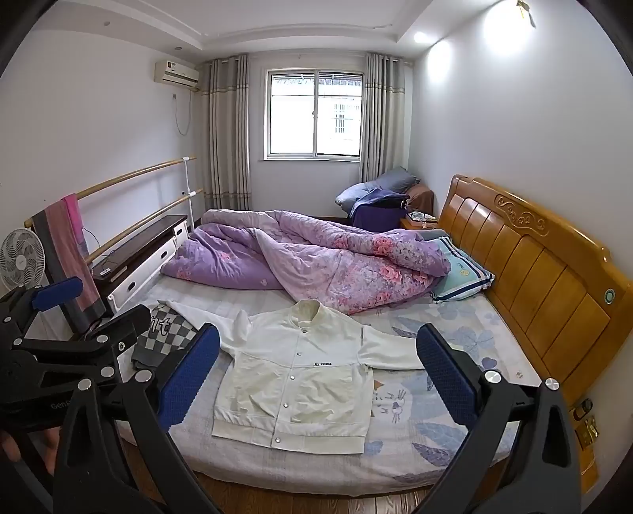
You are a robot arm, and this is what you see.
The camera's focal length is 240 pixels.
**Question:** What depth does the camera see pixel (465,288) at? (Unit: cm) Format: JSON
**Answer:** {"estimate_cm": 111.8}

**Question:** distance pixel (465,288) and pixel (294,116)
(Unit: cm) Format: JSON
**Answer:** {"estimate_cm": 305.8}

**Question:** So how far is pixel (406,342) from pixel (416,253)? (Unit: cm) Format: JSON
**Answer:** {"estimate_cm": 41.8}

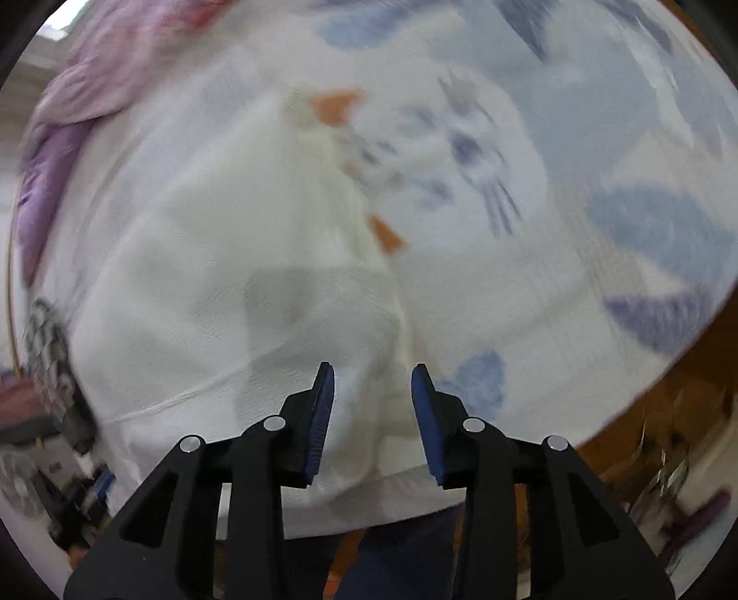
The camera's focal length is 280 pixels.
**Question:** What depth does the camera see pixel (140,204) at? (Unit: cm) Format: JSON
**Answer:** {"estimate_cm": 28.8}

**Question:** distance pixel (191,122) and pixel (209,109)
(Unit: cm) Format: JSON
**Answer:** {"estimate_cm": 3.5}

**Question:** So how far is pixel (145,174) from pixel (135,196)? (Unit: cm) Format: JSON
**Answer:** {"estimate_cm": 3.6}

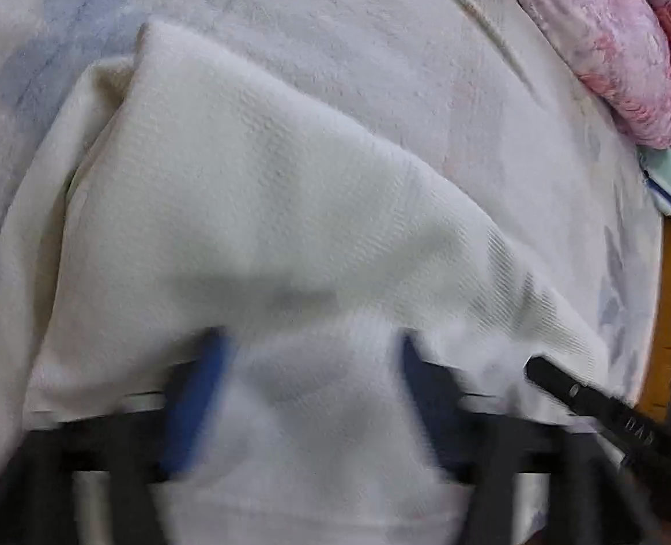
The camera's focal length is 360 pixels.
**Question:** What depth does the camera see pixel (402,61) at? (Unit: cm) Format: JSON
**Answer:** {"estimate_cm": 19.9}

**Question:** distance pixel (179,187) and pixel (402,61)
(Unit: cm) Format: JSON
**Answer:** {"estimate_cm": 16.4}

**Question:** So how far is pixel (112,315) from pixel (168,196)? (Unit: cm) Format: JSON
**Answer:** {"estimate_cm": 5.7}

